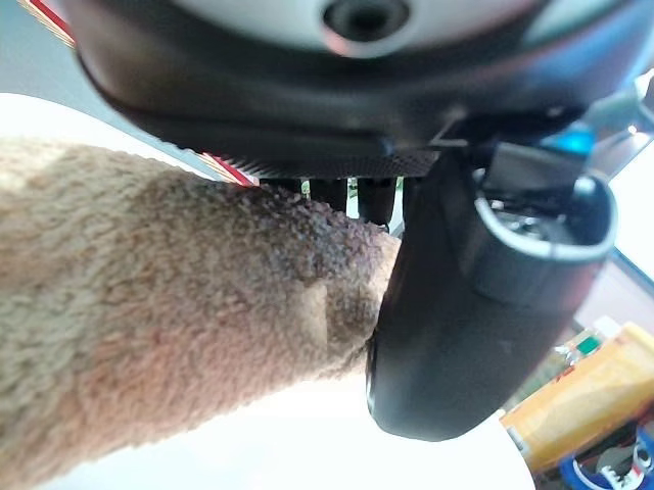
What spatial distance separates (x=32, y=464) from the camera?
4.9cm

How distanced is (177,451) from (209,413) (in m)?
0.10

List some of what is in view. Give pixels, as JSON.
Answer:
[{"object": "cloth", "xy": [153, 336]}]

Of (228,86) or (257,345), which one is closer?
(228,86)

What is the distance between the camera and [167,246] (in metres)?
0.06

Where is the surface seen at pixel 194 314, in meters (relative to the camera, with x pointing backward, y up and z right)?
(-0.065, -0.012, -0.031)

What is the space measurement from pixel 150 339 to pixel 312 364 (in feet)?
0.12

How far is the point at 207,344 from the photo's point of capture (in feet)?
0.22

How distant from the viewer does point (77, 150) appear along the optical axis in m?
0.06

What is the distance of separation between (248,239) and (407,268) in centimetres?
3.8

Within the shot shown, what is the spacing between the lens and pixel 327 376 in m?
0.08

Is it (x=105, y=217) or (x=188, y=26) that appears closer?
(x=188, y=26)

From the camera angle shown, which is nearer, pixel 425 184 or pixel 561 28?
pixel 561 28

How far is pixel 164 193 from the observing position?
68mm

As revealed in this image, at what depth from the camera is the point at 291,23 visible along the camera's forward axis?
0.130ft

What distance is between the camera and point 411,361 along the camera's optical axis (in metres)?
0.07

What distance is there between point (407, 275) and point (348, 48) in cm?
4.0

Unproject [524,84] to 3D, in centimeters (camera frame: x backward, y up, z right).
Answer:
(-4.4, 2.5, 2.5)
